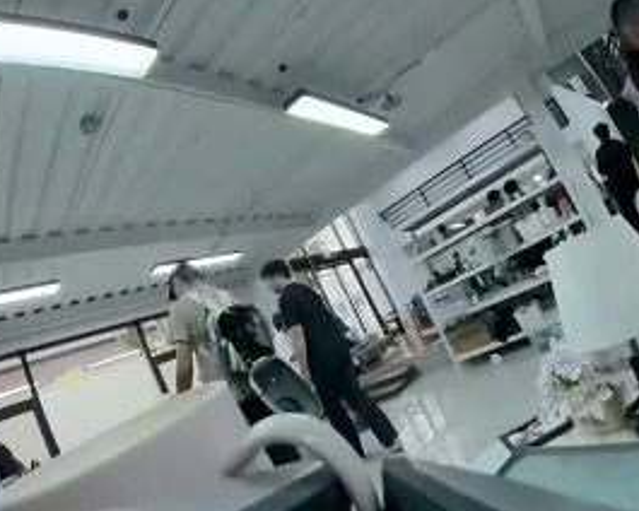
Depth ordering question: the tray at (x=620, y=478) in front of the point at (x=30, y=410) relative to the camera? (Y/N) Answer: Y
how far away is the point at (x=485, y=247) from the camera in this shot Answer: 352.5 centimeters
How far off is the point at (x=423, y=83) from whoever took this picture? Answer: 337.6 centimeters
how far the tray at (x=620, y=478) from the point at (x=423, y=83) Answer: 368.2 centimeters
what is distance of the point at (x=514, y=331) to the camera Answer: 360.3 centimeters
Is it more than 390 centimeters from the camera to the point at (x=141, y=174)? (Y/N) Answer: N
